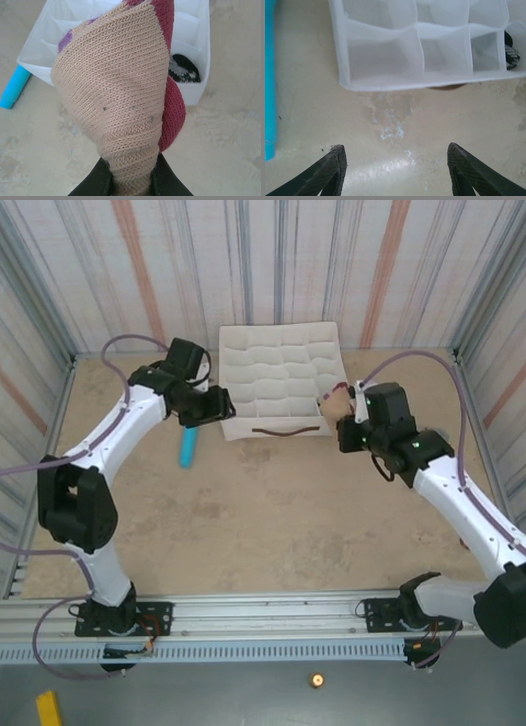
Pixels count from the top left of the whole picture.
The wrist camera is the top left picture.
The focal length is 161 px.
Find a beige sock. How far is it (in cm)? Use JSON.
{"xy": [118, 102], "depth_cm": 6.2}
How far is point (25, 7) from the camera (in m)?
0.536
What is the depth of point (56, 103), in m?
0.372
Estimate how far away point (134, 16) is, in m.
0.060
